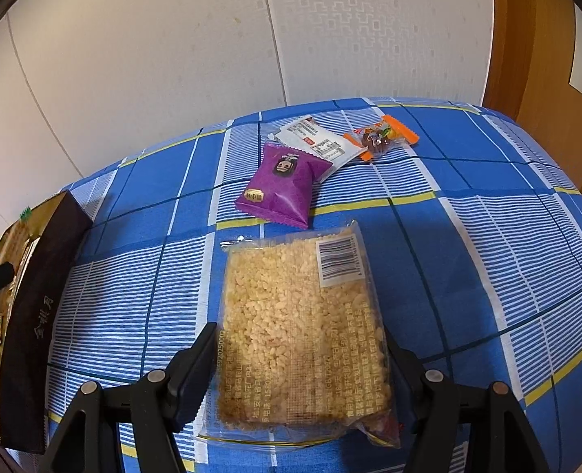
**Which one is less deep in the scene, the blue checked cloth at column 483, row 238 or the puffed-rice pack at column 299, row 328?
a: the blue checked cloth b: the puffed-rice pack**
b

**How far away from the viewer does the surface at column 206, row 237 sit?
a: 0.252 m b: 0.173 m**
b

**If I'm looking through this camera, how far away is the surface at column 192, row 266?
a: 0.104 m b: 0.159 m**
b

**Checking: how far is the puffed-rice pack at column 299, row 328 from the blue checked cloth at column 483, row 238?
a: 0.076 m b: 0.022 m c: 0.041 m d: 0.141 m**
d

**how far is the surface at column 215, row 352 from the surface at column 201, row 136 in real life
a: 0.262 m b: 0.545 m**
a

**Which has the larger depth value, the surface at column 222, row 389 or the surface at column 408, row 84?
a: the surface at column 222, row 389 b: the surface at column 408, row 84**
b

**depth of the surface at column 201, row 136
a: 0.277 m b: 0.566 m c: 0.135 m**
a

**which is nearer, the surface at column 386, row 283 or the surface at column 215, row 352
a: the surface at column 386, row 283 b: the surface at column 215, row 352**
b

